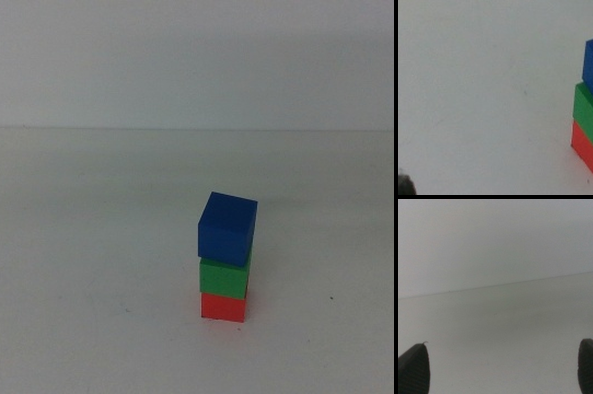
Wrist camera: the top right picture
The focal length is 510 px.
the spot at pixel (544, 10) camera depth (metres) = 0.673
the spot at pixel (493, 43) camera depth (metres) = 0.642
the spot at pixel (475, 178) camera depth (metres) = 0.534
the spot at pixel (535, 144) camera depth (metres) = 0.553
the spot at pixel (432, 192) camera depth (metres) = 0.529
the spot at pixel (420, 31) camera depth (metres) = 0.660
